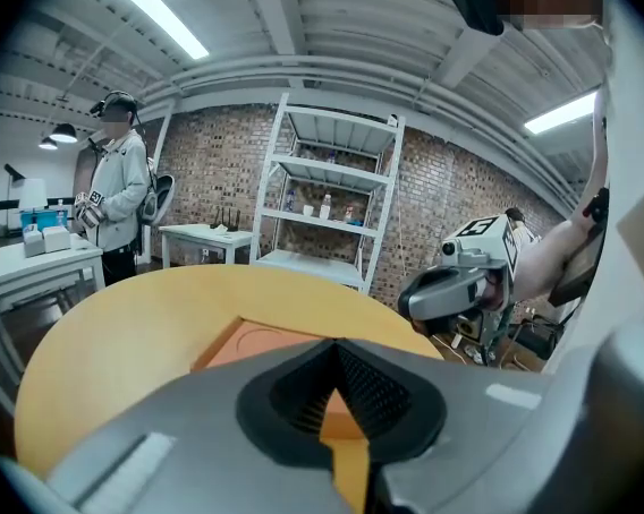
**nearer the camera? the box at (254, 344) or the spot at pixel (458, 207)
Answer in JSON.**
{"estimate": "box at (254, 344)"}

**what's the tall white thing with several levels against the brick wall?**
it's a shelving unit.

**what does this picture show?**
it's a wide-angle view from a gripper over a round yellowish table, in a room with brick walls, shelving and people around.

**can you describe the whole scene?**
a gripper with dark textured jaws is in front of a round yellowish table with a flat orange-brown object on it. someone in a light jacket and headgear is off to the left by a white table, and another person's arm is on the right next to a device with a black and white marker. behind them are a brick wall, a white shelving unit with a few items on it, and a white ceiling with pipes and bright lights.

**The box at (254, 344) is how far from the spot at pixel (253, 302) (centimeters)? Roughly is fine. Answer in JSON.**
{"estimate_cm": 26}

